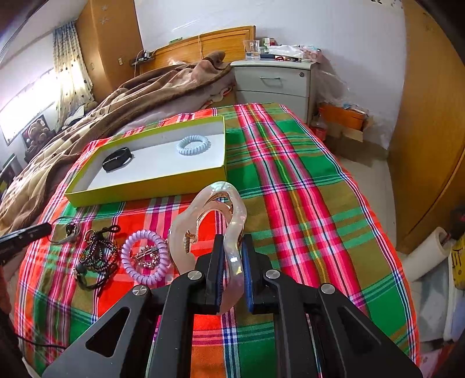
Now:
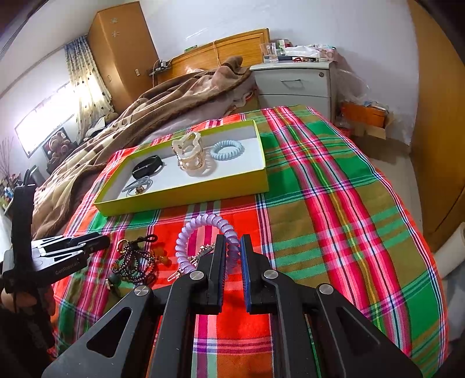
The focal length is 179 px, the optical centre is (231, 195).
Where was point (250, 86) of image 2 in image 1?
[229, 81]
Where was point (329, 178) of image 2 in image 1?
[291, 175]
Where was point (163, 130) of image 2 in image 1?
[137, 122]
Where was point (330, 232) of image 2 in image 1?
[287, 229]
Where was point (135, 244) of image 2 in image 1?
[100, 234]
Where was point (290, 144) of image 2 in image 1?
[256, 141]
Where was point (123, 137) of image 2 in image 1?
[99, 127]
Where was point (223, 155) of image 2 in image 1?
[189, 150]
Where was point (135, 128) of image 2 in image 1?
[111, 118]
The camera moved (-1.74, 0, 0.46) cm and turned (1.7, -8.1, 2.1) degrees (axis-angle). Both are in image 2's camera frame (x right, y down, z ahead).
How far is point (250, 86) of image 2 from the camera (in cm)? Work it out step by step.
Match in image 1: (229, 81)
Lens distortion: too large to triangulate
Depth by eye ≈ 85.5 cm
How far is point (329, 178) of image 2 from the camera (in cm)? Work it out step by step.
Match in image 1: (291, 175)
Lens distortion: too large to triangulate
Depth by eye ≈ 19.6 cm
